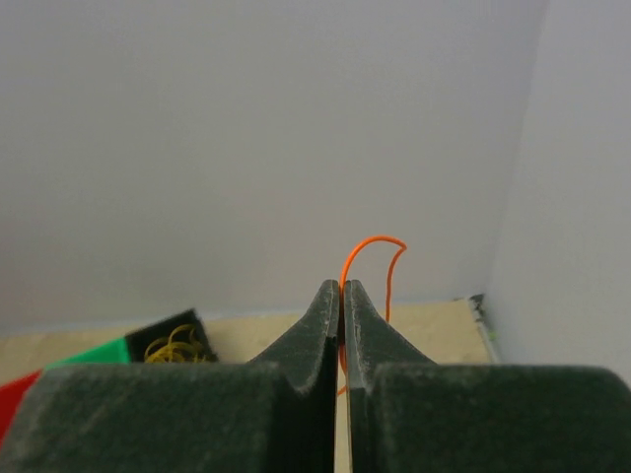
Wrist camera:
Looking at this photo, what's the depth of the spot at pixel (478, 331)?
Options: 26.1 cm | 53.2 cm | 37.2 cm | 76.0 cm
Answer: 76.0 cm
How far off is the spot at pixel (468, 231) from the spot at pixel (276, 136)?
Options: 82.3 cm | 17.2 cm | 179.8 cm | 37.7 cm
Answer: 37.7 cm
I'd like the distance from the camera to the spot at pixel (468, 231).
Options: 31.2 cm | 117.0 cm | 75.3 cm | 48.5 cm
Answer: 75.3 cm
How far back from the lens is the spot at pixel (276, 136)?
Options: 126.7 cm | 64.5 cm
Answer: 64.5 cm
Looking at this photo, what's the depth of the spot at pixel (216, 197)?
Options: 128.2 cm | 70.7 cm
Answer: 70.7 cm
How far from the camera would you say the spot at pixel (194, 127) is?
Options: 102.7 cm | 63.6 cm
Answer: 63.6 cm
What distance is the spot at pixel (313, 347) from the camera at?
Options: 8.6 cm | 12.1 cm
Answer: 8.6 cm
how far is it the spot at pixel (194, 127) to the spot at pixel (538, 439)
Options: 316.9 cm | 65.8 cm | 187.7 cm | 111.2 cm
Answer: 65.8 cm
